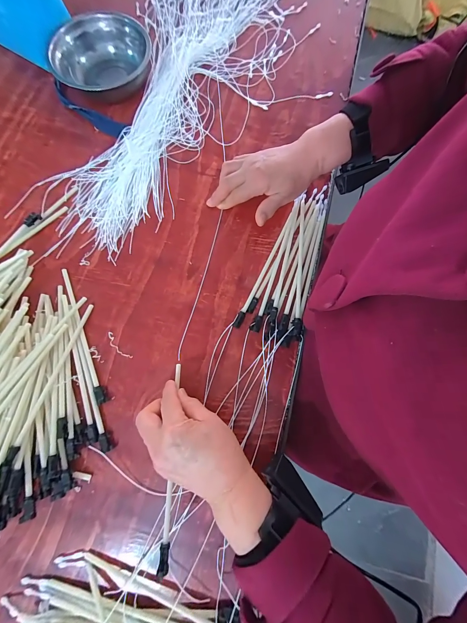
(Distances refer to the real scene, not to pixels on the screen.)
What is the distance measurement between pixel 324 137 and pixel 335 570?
464 mm

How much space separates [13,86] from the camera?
0.44 metres

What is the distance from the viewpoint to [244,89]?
1.413 feet

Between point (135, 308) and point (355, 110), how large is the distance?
388mm

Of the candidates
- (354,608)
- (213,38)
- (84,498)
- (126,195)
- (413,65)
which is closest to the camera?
(354,608)

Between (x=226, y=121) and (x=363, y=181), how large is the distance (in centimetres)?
25.7

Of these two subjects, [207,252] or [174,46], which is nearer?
[207,252]

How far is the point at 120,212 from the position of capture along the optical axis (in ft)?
1.27

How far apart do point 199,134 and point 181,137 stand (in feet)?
0.10

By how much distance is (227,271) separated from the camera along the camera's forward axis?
373 millimetres

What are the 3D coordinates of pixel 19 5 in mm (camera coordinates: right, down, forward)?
(-315, -455, 362)

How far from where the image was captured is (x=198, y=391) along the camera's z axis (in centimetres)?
34.7

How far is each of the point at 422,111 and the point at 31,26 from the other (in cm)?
59.4

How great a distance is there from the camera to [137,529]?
1.050ft

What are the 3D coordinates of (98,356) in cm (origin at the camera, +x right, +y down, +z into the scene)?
(-18.1, 5.8, 35.6)

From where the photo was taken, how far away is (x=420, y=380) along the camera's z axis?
144 millimetres

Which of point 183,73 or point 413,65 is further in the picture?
point 183,73

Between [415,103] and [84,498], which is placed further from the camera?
[84,498]

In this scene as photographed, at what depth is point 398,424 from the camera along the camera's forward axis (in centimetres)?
15.1

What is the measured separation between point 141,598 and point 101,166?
570 millimetres

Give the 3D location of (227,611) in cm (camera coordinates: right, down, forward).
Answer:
(-0.5, 32.6, 29.8)

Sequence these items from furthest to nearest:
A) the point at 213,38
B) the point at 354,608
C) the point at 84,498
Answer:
the point at 213,38
the point at 84,498
the point at 354,608

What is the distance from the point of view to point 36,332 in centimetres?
35.2
